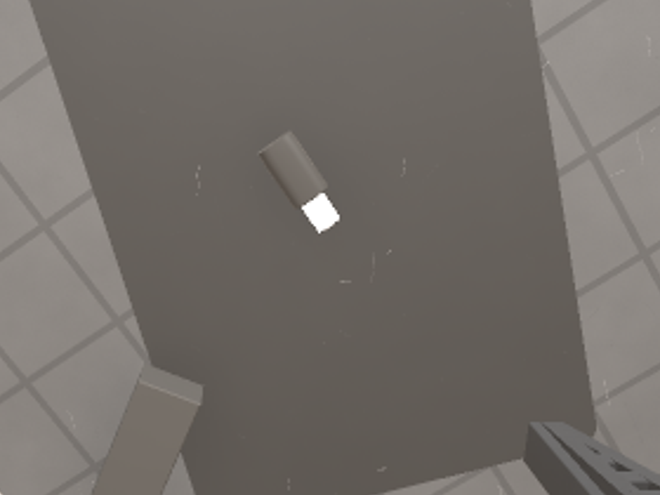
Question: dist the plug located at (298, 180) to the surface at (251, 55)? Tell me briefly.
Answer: Somewhere around 5.9 cm.

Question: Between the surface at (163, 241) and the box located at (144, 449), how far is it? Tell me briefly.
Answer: Best guess: 10.1 cm.

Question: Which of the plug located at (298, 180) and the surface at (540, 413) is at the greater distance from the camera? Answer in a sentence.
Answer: That would be the surface at (540, 413).

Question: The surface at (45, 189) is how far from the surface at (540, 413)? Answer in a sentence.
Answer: They're about 27.1 cm apart.

